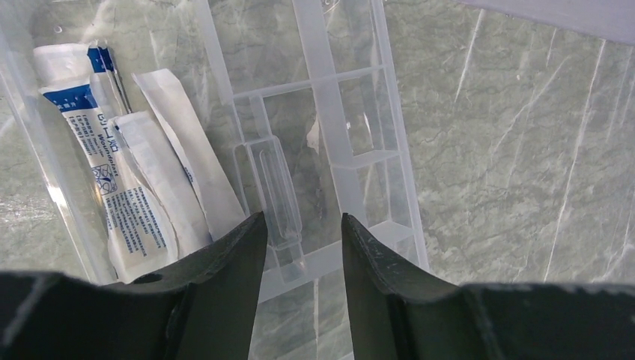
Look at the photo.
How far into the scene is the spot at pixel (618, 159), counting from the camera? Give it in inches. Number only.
12.0
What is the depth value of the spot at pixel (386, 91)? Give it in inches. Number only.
7.6
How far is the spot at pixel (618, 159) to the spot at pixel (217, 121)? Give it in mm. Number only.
368
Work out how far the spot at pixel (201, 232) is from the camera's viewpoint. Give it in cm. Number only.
14.6
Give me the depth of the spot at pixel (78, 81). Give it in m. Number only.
0.122
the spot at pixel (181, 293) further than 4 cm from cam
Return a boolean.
True
